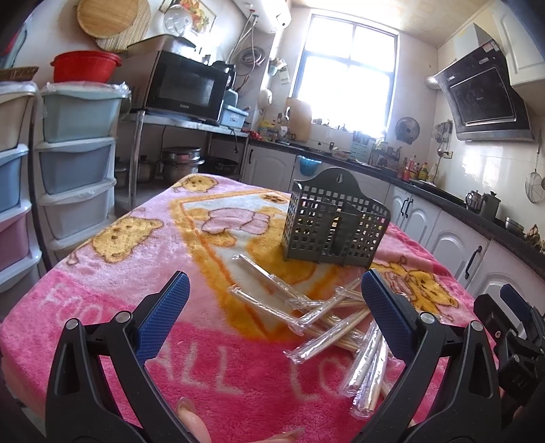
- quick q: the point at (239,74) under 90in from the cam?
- yes
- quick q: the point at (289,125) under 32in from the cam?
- no
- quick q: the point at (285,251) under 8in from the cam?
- no
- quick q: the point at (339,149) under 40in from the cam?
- no
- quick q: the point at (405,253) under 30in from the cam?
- yes
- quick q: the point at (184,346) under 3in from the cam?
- no
